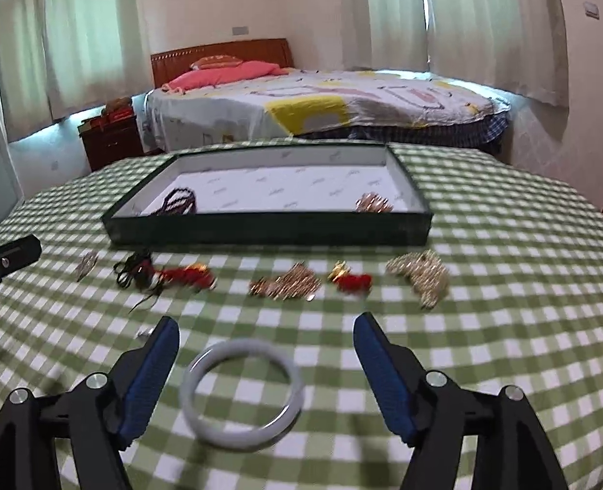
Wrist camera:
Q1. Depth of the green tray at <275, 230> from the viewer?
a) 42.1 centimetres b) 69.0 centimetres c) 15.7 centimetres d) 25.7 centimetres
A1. d

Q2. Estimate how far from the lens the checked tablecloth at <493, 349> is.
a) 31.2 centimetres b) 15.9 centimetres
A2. b

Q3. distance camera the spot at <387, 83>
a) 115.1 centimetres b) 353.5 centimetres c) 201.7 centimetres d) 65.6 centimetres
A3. a

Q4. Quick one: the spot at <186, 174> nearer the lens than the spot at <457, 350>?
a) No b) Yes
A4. a

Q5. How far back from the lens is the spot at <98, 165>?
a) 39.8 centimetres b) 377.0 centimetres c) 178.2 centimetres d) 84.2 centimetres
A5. c

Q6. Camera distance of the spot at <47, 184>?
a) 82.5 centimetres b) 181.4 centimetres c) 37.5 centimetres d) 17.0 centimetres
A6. b

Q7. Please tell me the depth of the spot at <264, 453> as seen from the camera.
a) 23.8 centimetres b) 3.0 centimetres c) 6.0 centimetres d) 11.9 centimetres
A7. d

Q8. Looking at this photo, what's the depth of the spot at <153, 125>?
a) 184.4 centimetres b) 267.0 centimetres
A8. a

